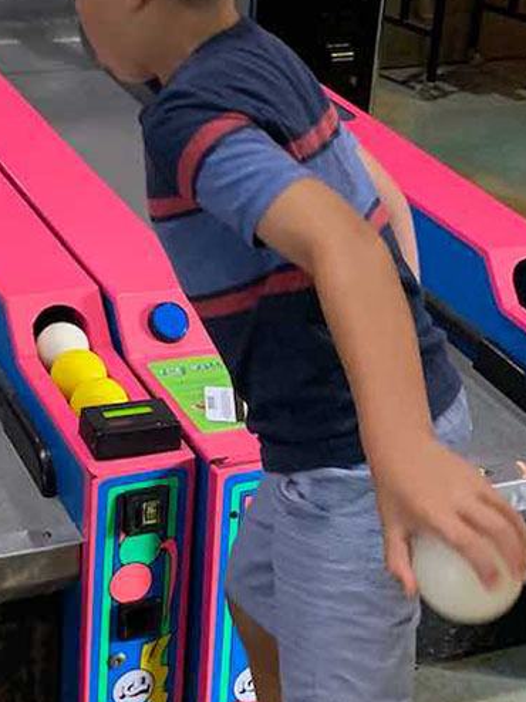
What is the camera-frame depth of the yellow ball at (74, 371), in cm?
213.9
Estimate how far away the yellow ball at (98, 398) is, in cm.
207.0
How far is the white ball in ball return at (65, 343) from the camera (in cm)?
221.1
